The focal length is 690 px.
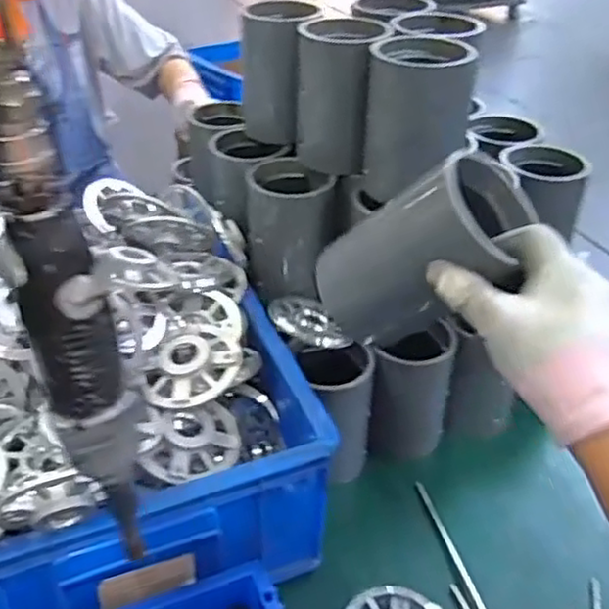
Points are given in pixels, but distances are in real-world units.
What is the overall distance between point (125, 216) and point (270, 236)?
134mm

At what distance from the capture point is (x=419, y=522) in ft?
2.06

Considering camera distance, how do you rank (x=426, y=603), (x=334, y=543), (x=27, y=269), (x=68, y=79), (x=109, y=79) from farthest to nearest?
(x=109, y=79) → (x=68, y=79) → (x=334, y=543) → (x=426, y=603) → (x=27, y=269)

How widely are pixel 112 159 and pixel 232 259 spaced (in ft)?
2.61

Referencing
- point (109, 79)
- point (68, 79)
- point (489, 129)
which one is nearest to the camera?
point (489, 129)

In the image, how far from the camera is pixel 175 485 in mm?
470

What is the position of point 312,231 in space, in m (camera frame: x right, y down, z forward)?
(0.007, -0.069, 0.638)

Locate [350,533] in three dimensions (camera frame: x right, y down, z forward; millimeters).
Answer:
(40, 202, 631)

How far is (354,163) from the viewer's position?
2.005ft

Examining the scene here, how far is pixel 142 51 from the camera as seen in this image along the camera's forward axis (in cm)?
117.0

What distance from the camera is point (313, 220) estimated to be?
0.63 meters

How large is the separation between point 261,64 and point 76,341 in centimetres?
44.7

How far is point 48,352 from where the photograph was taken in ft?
0.95

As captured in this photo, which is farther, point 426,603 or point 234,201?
point 234,201

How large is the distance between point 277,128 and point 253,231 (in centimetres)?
10.9

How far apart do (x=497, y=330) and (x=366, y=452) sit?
320 millimetres

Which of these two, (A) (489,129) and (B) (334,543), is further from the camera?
(A) (489,129)

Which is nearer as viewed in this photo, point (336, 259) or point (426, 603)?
point (336, 259)

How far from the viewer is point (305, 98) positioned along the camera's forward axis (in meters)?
0.61

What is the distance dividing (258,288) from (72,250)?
1.326 ft

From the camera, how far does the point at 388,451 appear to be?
669 mm

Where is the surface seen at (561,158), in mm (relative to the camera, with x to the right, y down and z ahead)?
(247, -142, 664)

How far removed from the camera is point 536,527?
0.65m
